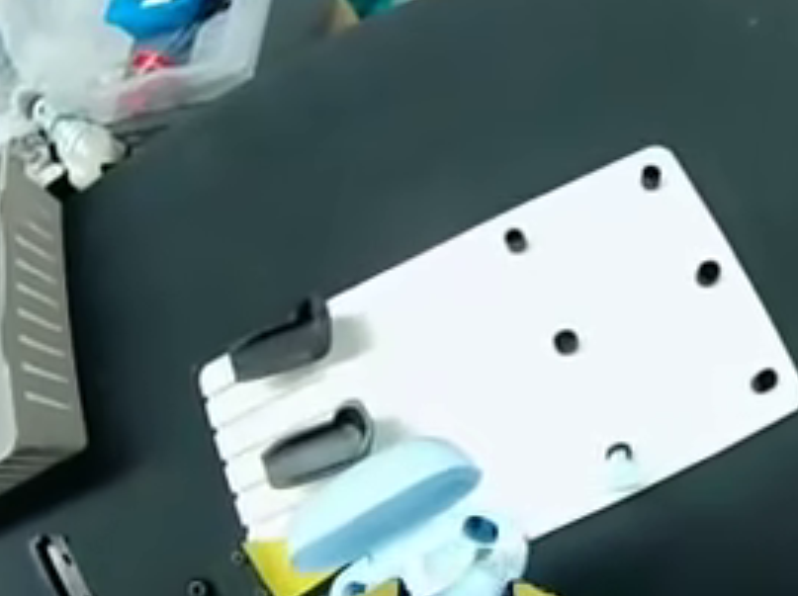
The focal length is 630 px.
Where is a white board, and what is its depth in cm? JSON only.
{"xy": [582, 324], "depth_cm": 30.8}
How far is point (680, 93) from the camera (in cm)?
33.3
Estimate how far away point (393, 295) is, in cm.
33.4
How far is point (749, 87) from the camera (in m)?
0.324
